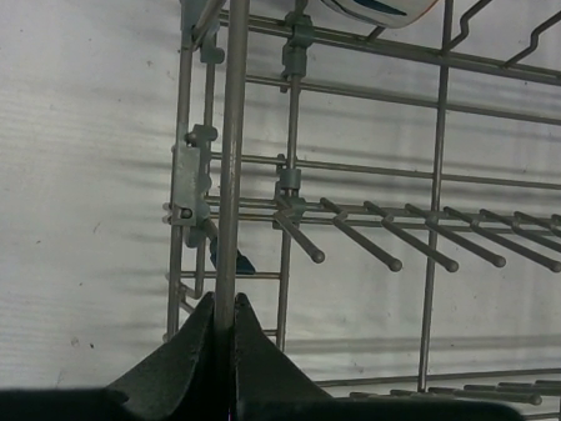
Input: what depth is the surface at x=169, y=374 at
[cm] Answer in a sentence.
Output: The surface at x=169, y=374 has a depth from the camera of 8.7 centimeters.
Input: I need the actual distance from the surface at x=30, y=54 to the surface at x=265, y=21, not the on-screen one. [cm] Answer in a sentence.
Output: Between the surface at x=30, y=54 and the surface at x=265, y=21, the distance is 12.3 centimeters.
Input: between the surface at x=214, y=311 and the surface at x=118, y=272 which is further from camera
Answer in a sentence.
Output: Of the surface at x=214, y=311 and the surface at x=118, y=272, the camera is farther from the surface at x=118, y=272.
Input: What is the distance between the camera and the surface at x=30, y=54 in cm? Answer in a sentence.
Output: The surface at x=30, y=54 sits 24.9 centimeters from the camera.
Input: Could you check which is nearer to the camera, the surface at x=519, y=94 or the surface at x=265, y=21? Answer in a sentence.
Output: Weighing the surface at x=519, y=94 against the surface at x=265, y=21 for camera distance, the nearer is the surface at x=265, y=21.
